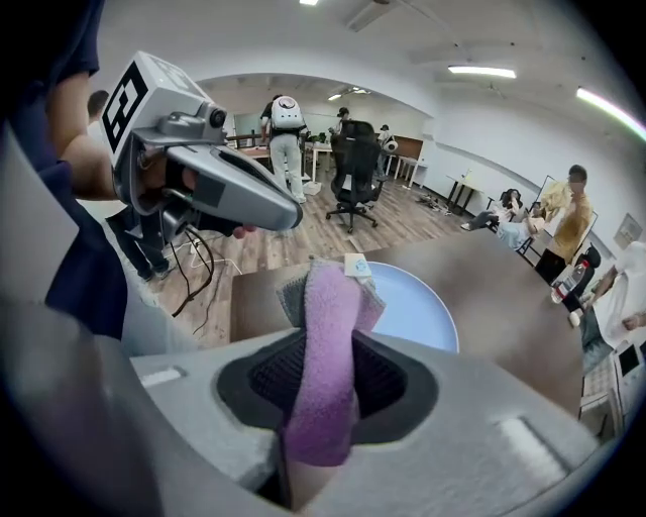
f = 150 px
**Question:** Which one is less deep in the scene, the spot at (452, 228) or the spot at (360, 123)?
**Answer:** spot at (360, 123)

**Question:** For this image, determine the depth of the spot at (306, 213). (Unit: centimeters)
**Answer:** 209.6

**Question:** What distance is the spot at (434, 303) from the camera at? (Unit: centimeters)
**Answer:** 24.5

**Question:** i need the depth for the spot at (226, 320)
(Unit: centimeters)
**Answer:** 90.5

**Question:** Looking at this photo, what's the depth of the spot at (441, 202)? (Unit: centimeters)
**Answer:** 329.2

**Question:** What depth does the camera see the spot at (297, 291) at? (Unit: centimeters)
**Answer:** 12.0

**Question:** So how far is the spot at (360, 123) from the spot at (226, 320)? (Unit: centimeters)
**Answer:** 190.1

